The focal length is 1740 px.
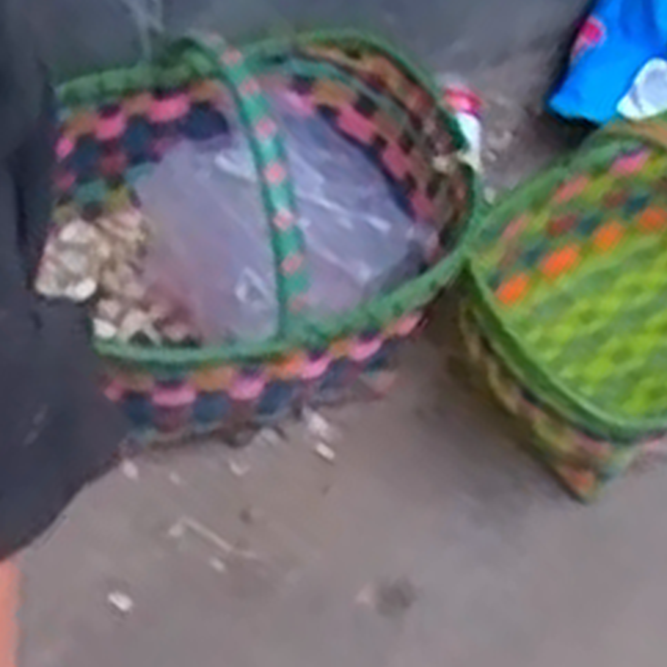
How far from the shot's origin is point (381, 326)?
4.421 ft

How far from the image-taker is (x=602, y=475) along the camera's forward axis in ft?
4.686

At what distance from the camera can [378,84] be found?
145.3 cm

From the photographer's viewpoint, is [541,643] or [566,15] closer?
[541,643]

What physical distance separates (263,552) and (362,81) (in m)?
0.398

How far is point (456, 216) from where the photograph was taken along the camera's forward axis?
1443 millimetres

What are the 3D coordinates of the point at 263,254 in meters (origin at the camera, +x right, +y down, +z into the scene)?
(-0.054, -0.061, 1.345)

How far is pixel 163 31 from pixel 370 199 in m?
0.218

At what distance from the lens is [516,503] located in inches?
59.04

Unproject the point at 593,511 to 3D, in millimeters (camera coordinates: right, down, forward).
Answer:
(222, 151, 1517)

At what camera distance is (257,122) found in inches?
50.64

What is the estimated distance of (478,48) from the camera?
1.616 m

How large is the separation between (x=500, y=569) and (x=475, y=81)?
465 mm

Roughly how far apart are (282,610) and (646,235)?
1.571 feet

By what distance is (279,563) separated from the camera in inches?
56.24

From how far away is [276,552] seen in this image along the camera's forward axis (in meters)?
1.432

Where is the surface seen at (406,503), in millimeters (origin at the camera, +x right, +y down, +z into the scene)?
(61, 141, 1484)

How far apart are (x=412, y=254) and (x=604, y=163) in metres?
0.201

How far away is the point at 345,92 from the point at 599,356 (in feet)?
1.056
